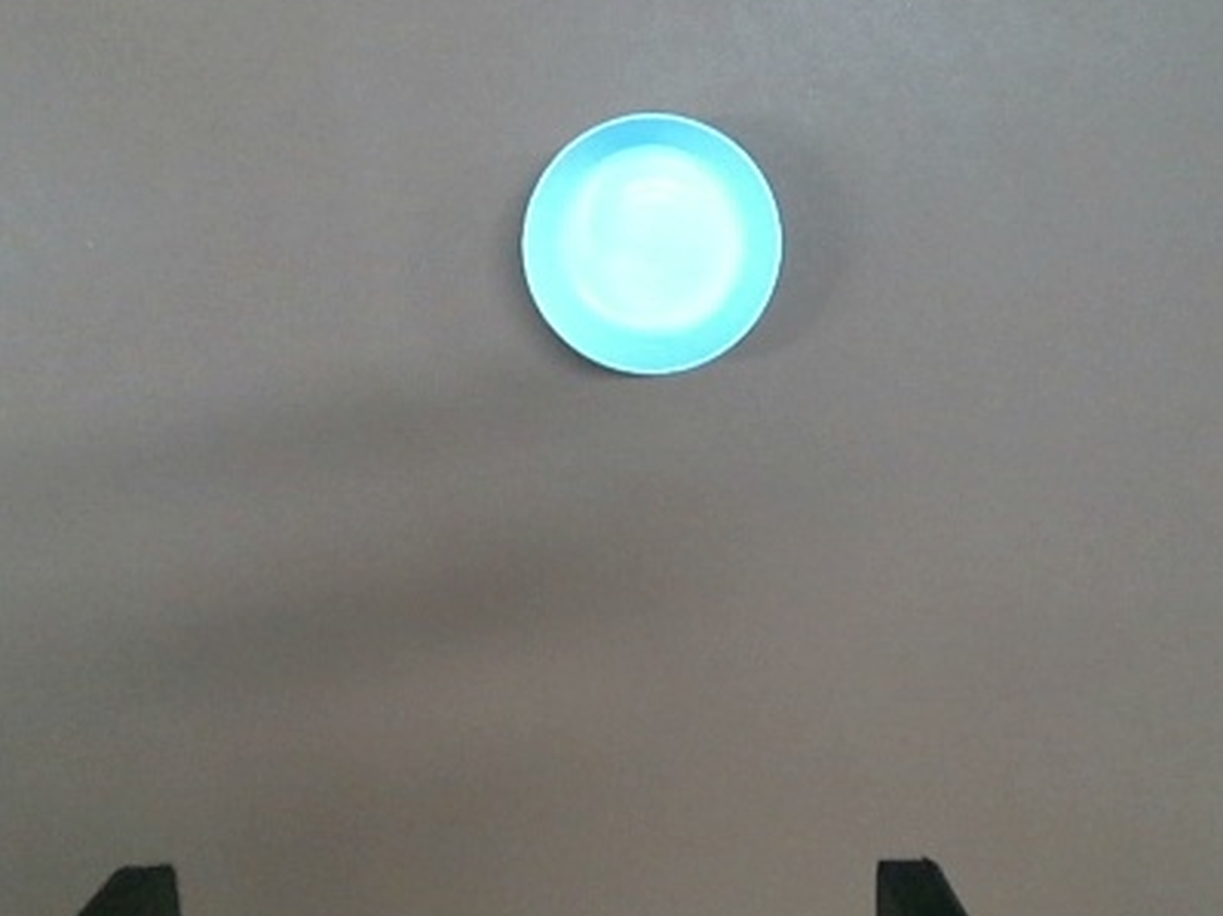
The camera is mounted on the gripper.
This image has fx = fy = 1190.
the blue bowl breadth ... 125 mm
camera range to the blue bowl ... 584 mm
